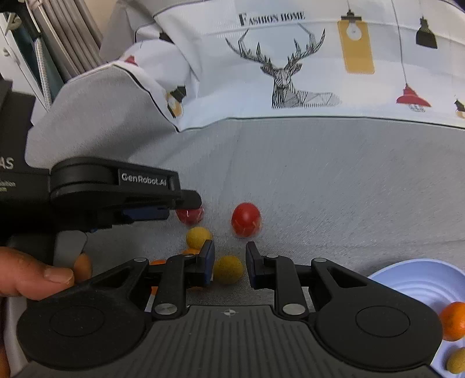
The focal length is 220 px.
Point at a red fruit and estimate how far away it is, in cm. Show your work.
Pixel: (246, 219)
Edge pixels: (246, 202), (246, 237)
Apparent span = 237 − 202 = 35 px
Actual span ≈ 3.3 cm
Depth = focal length × actual span ÷ apparent span = 220 × 3.3 ÷ 35 = 20.7 cm
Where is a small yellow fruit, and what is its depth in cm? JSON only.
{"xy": [228, 269], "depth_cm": 18.2}
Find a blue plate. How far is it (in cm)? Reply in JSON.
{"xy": [407, 278], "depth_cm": 12.4}
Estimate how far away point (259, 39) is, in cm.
33.4
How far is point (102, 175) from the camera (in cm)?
9.4
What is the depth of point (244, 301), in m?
0.175
